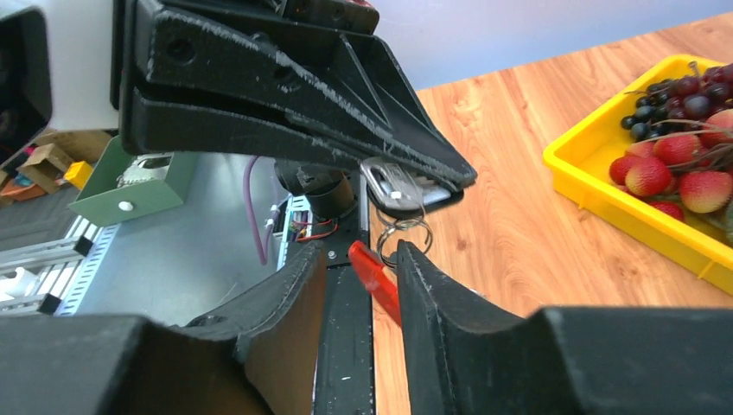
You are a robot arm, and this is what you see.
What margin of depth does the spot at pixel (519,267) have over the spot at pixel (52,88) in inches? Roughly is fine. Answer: Approximately 12 in
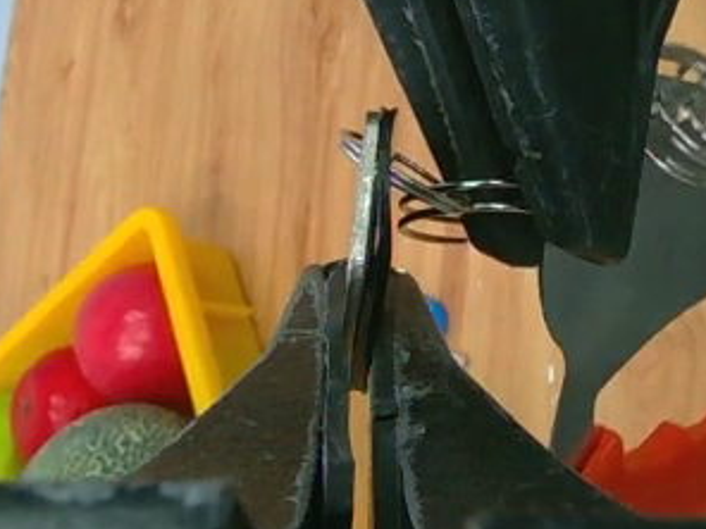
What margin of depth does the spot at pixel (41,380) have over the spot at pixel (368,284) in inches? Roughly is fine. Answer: Approximately 18 in
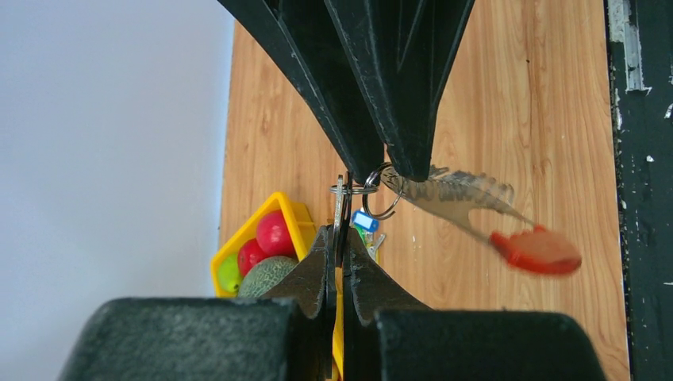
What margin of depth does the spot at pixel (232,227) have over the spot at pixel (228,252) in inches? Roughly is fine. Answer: Approximately 4 in
